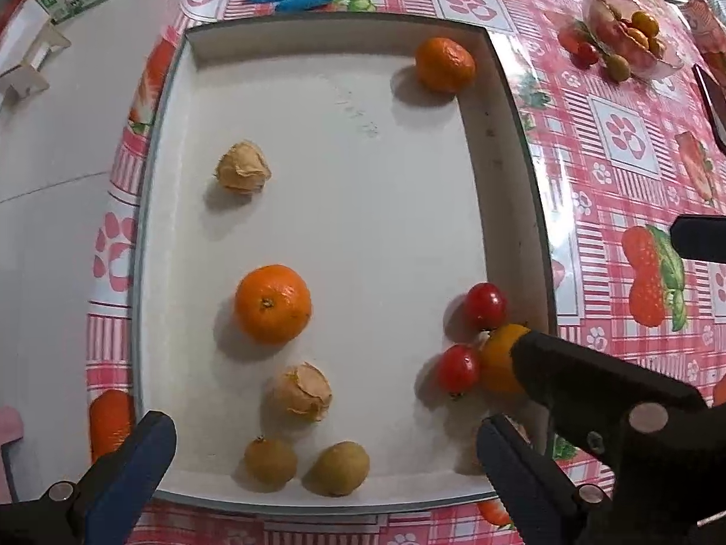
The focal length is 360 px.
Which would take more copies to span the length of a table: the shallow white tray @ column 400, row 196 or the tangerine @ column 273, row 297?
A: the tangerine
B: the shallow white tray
A
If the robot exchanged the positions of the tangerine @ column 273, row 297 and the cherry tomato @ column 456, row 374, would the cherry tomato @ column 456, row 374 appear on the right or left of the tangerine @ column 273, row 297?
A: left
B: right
A
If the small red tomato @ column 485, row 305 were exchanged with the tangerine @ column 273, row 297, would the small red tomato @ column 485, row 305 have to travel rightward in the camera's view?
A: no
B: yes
A
